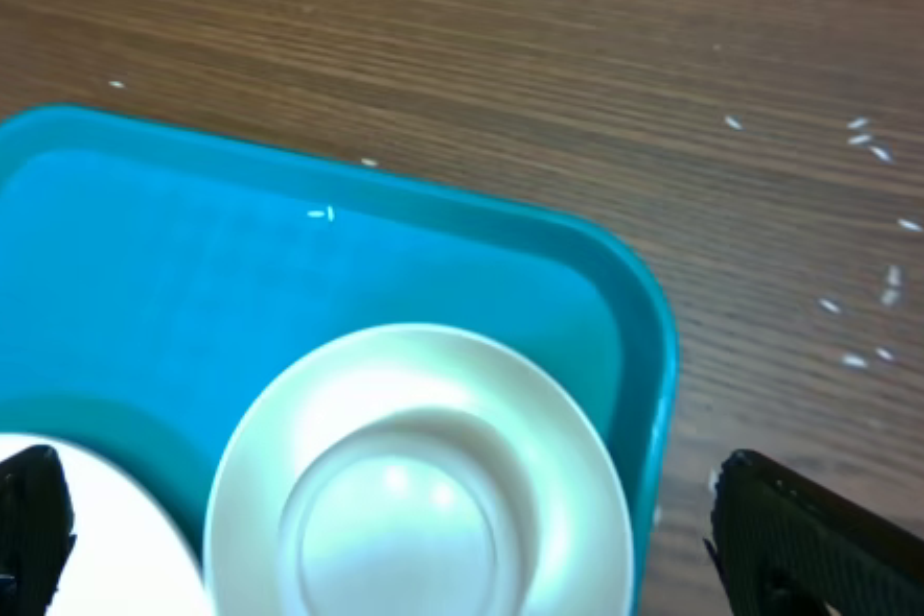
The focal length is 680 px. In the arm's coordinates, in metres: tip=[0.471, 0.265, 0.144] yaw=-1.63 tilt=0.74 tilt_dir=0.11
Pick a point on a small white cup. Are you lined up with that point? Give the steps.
Small white cup: pixel (408, 514)
Where the gripper would land if lowered vertically: (431, 471)
Error right in the picture ≈ -0.005 m
Error up in the picture ≈ -0.009 m
Picture right, in the arm's axes = (cos(yaw), sin(yaw)) = (cos(-1.63), sin(-1.63)) = (-0.059, -0.998)
Picture up, in the arm's axes = (-sin(yaw), cos(yaw)) = (0.998, -0.059)
Move = error right · picture right + error up · picture up = -0.005 · (-0.059, -0.998) + (-0.009) · (0.998, -0.059) = (-0.009, 0.006) m
New position = tip + move = (0.471, 0.265) + (-0.009, 0.006) = (0.462, 0.271) m
Length of the move = √((-0.009)² + 0.006²) = 0.011 m
Lined up (within 0.02 m)? 0.011 < 0.02, so yes
